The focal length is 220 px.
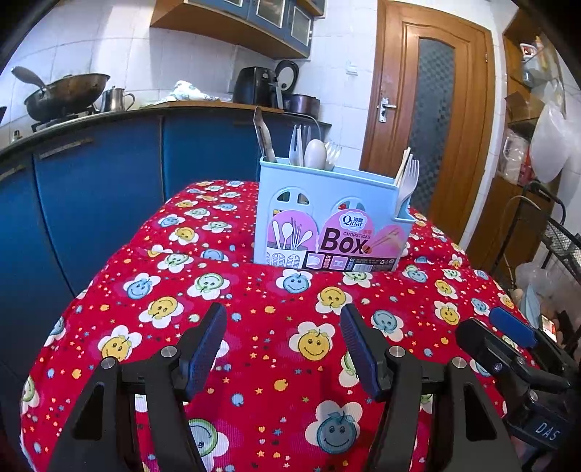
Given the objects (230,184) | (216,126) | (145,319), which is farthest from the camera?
(216,126)

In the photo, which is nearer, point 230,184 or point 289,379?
point 289,379

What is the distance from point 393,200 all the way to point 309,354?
0.570ft

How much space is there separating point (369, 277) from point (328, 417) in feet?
0.56

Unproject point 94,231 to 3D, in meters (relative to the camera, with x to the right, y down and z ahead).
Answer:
(-0.501, -0.046, 0.429)

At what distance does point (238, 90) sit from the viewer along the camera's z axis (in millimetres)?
1026

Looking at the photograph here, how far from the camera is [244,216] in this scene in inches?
13.64

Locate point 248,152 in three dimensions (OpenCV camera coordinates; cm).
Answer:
(-15.5, -40.3, 86.9)

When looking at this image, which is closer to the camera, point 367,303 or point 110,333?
point 110,333

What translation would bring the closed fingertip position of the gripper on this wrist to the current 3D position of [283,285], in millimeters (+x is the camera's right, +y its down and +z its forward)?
(-2, 2, 91)

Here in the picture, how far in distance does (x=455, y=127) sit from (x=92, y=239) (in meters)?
1.85

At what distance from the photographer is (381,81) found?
42.02 inches

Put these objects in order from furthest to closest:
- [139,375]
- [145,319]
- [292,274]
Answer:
[292,274] → [145,319] → [139,375]

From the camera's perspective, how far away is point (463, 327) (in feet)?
0.31

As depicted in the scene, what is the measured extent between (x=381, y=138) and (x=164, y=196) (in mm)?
1322

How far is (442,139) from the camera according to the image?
3.465ft

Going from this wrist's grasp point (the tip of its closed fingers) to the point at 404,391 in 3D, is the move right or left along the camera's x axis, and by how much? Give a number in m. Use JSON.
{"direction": "right", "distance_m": 0.038}

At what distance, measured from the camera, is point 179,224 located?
0.990 feet

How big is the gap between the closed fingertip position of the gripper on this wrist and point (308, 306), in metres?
0.08

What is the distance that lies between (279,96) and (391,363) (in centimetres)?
129.3

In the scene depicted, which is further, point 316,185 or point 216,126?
point 216,126

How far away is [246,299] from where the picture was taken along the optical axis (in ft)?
0.66

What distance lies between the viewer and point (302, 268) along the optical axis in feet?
0.82

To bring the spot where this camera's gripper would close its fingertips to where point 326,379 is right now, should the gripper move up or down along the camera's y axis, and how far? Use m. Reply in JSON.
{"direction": "down", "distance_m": 0.058}

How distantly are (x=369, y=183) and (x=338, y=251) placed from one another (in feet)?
0.27

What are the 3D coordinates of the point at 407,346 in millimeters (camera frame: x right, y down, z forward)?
(106, 85, 162)

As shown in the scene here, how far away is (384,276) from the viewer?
0.25 meters
